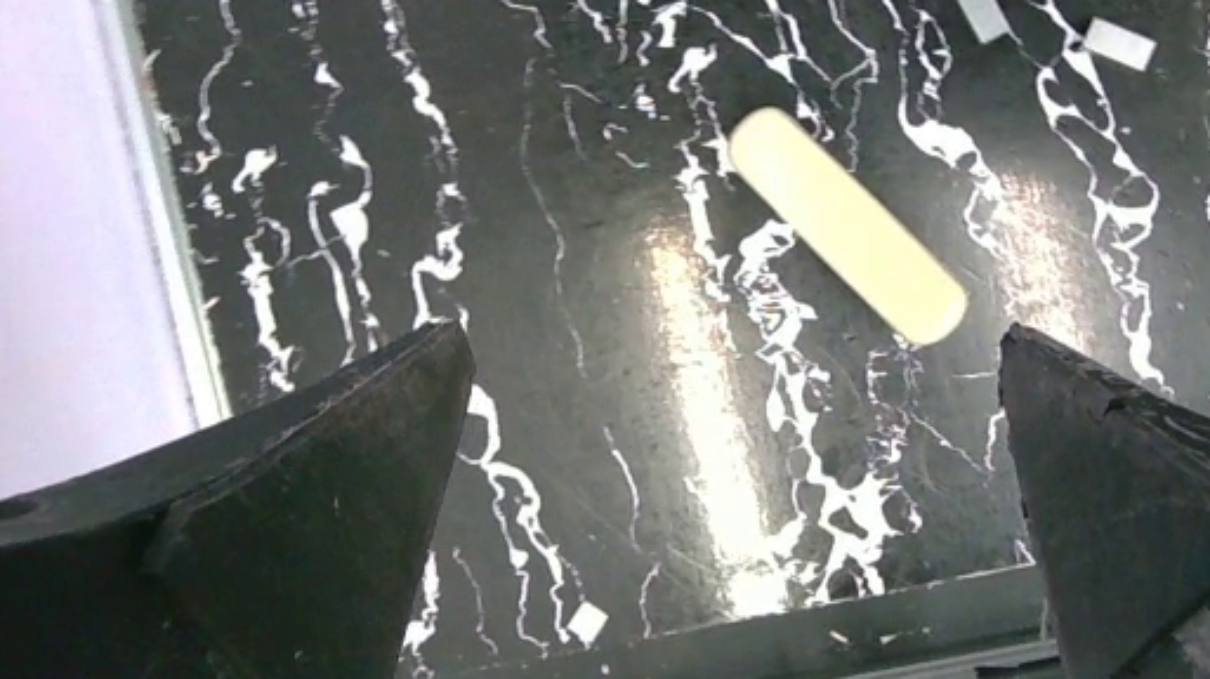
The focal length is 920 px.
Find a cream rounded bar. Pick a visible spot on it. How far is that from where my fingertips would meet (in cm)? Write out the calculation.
Where the fingertips would meet: pixel (727, 338), depth ~ 14.9 cm
Cream rounded bar: pixel (833, 211), depth ~ 32.3 cm
Forward = object depth - fingertip depth = 32.3 - 14.9 = 17.4 cm
Right of the fingertips ~ 3.5 cm
Down from the fingertips ~ -2.2 cm
Distance = sqrt(forward**2 + right**2 + down**2) = sqrt(17.4**2 + 3.5**2 + (-2.2)**2) = 17.9 cm
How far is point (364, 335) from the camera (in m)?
0.386
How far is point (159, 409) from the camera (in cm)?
39.4
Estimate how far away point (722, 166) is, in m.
0.372
